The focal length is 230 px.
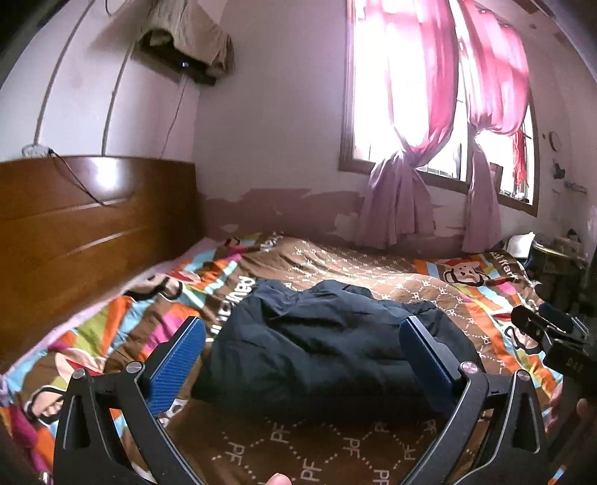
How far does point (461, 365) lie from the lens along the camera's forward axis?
0.063 metres

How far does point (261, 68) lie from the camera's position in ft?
3.513

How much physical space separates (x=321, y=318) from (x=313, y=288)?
0.113m

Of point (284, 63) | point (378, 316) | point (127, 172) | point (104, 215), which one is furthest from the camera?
point (284, 63)

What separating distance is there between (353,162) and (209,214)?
0.927 metres

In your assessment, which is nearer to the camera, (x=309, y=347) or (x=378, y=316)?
(x=309, y=347)

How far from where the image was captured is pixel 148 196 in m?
0.807

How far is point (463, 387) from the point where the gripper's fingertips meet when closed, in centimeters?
9.7

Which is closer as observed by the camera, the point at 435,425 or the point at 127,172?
the point at 435,425

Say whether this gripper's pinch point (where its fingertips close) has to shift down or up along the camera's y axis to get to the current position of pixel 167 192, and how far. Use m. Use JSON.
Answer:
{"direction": "up", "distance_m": 0.321}

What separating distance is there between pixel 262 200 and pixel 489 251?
5.006 ft

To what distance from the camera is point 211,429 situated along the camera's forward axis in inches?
9.52

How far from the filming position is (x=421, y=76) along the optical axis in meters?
0.923

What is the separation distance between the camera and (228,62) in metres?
1.008

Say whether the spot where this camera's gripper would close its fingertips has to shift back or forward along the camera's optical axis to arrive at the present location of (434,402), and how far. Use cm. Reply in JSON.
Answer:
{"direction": "back", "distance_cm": 6.7}

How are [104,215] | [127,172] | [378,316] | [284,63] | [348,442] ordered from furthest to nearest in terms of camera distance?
1. [284,63]
2. [127,172]
3. [104,215]
4. [378,316]
5. [348,442]

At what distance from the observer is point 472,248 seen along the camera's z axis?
3.851 feet

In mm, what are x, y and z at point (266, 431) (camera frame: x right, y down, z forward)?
(-48, 255, 249)

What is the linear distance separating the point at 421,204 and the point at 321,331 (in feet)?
3.737

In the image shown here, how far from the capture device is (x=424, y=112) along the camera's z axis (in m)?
1.007

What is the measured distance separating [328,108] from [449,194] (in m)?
0.909

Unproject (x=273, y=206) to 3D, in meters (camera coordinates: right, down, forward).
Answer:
(-0.156, -0.261, 1.314)

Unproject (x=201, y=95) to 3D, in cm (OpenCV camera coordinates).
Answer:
(-64.5, -102.0, 113.4)

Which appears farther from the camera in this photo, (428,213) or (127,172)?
(428,213)

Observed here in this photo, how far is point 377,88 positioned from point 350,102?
20.5 cm

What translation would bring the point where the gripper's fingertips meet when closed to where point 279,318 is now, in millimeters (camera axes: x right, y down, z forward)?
(-33, 74, 234)

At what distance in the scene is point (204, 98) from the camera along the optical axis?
1140 mm
